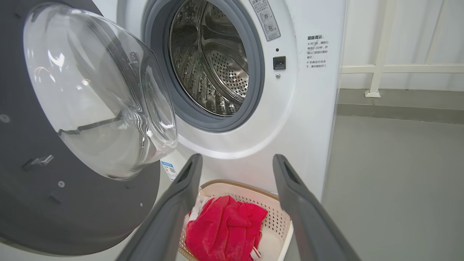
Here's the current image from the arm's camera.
Question: Not the length, the width: how wide is the printed notice at <318, 44>? Round it.
Answer: Something like 3 cm.

Question: I want the one farther from the camera, the white railing or the printed notice at <318, 44>.
Answer: The white railing is the more distant one.

Question: What is the distance between the white railing at <379, 68> and the printed notice at <318, 44>, measured point to point? Round it.
Answer: I get 102 cm.

